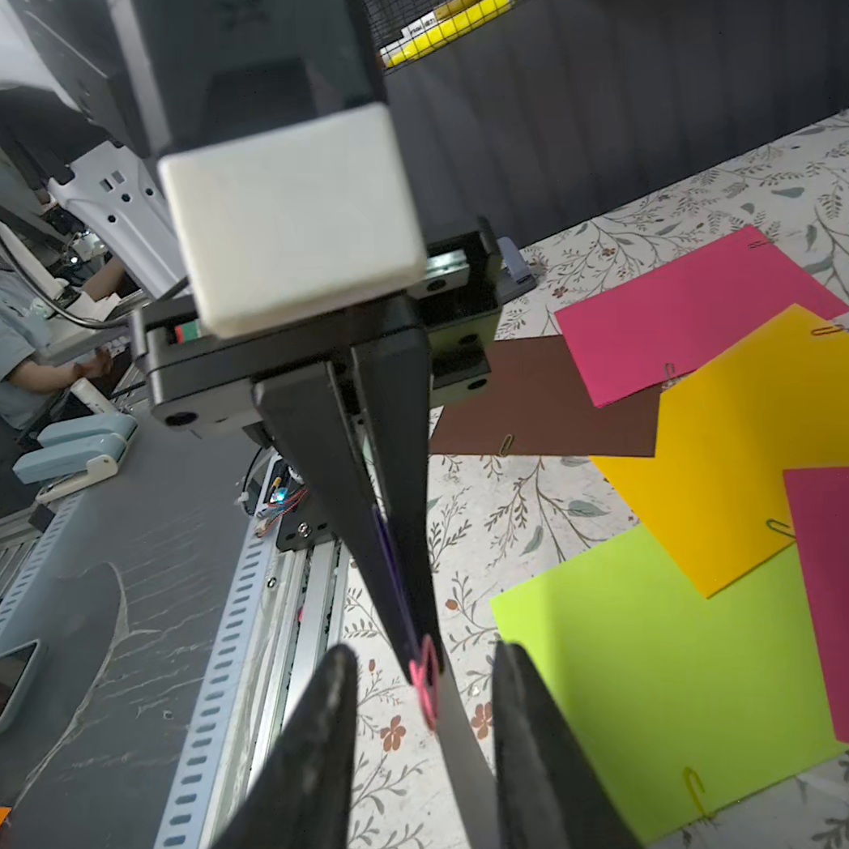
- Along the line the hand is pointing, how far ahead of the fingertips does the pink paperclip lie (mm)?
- 24 mm.
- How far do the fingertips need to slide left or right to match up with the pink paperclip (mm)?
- Left by 2 mm.
